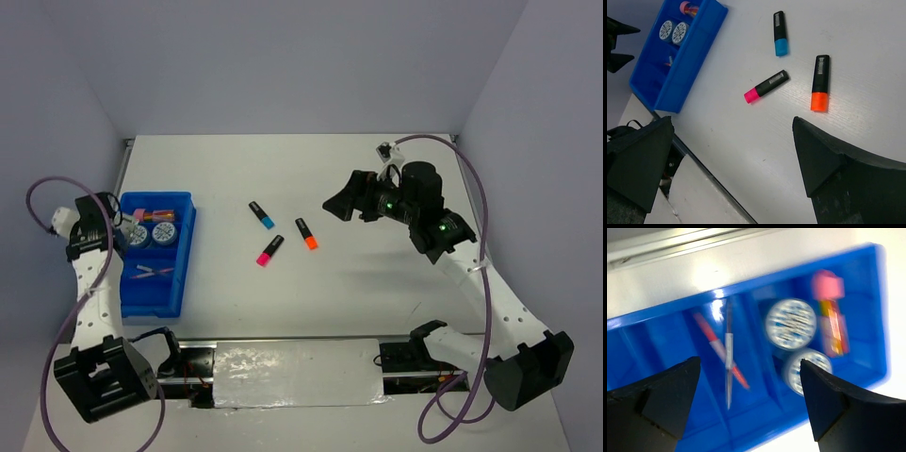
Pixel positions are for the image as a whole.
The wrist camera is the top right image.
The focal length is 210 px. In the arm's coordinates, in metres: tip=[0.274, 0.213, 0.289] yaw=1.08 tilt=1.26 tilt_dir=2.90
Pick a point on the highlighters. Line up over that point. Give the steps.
Highlighters: at (766, 86)
Spot straight below the gripper: (831, 144)
Error right in the picture ≈ -0.110 m
Error up in the picture ≈ 0.121 m
Picture right, in the arm's axes = (cos(yaw), sin(yaw)) = (cos(1.08), sin(1.08)) = (0.471, 0.882)
Picture up, in the arm's axes = (-sin(yaw), cos(yaw)) = (-0.882, 0.471)
Move = error right · picture right + error up · picture up = -0.110 · (0.471, 0.882) + 0.121 · (-0.882, 0.471) = (-0.159, -0.040) m
Goal = tip + move = (0.274, 0.213) + (-0.159, -0.040) = (0.115, 0.173) m
Distance to move = √((-0.159)² + (-0.040)²) = 0.164 m
Lined up to begin with (within 0.02 m)? 0.164 ≥ 0.02, so no
